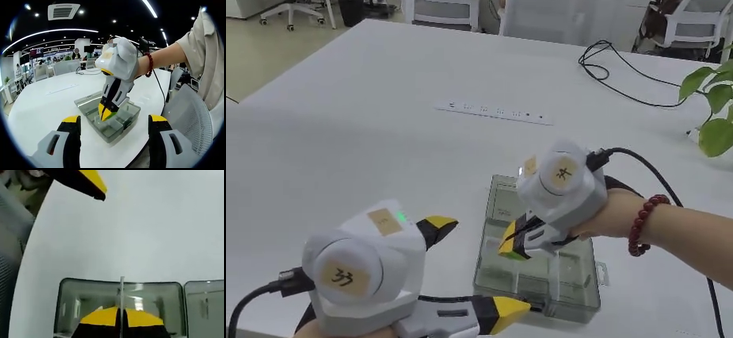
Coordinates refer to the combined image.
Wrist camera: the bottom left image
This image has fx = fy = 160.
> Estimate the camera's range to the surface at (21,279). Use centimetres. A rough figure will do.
18 cm
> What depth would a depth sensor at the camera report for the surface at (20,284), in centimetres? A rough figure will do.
18 cm
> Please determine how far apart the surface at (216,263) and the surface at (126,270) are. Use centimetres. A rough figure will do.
14 cm
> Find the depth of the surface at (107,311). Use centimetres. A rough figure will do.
10 cm
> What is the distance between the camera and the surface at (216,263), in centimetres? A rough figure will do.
20 cm
